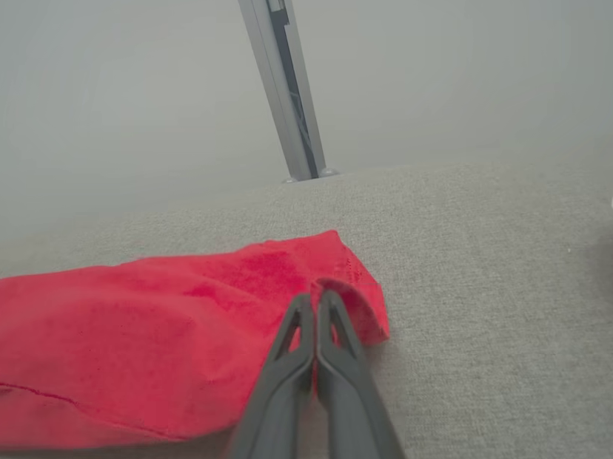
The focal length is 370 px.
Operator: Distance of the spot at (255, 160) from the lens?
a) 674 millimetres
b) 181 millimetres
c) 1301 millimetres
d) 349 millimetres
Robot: a
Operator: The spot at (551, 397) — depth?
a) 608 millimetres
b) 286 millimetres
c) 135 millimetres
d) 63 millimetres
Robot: c
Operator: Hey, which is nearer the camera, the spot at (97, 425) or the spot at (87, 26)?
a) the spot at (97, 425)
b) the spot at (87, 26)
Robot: a
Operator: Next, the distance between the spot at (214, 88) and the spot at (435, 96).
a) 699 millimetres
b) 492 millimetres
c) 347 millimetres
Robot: c
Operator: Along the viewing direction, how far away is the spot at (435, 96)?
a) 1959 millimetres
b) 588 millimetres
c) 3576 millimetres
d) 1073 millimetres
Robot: b
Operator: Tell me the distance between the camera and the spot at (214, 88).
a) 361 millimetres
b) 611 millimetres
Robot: b
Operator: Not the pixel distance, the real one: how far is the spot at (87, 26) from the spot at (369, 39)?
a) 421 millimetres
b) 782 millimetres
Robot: a
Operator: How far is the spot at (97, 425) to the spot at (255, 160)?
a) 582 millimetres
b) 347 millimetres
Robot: a
